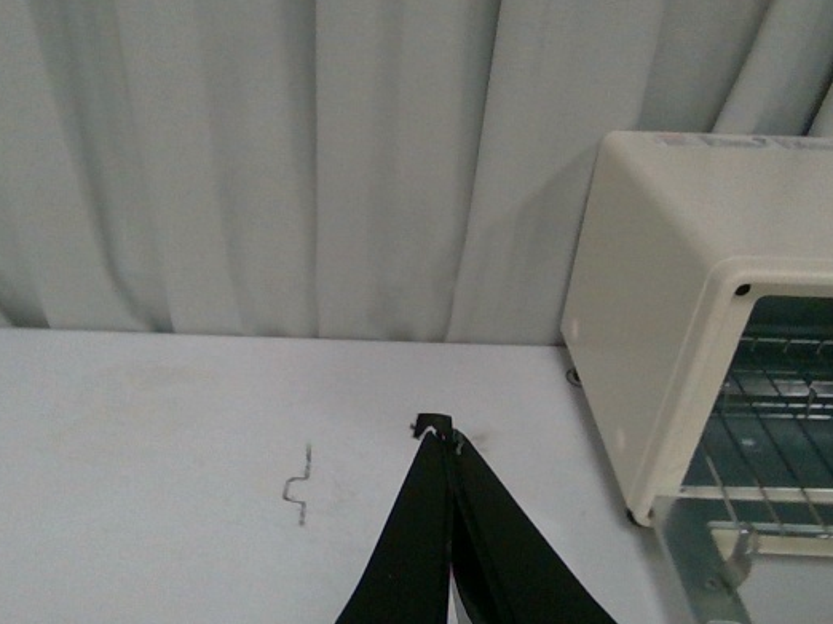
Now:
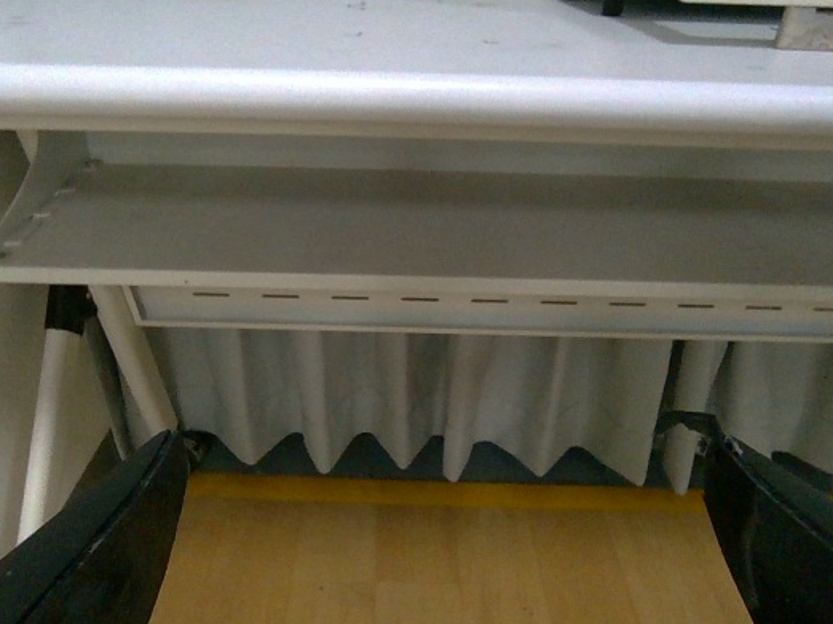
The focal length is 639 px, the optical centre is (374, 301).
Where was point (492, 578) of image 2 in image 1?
hidden
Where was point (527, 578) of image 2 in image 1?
hidden
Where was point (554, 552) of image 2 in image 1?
hidden
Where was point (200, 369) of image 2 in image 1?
hidden
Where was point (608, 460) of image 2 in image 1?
hidden
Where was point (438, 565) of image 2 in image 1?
hidden
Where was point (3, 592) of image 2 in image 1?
on the gripper
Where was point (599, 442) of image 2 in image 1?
hidden
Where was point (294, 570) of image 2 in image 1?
hidden
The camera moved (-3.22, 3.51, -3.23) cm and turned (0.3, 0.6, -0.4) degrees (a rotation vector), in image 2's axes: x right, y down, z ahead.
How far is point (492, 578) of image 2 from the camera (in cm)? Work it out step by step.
Match in image 1: hidden, so can't triangulate
Depth ≈ 84.7 cm
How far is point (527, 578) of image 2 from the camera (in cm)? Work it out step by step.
Match in image 1: hidden, so can't triangulate
Depth ≈ 84.9 cm
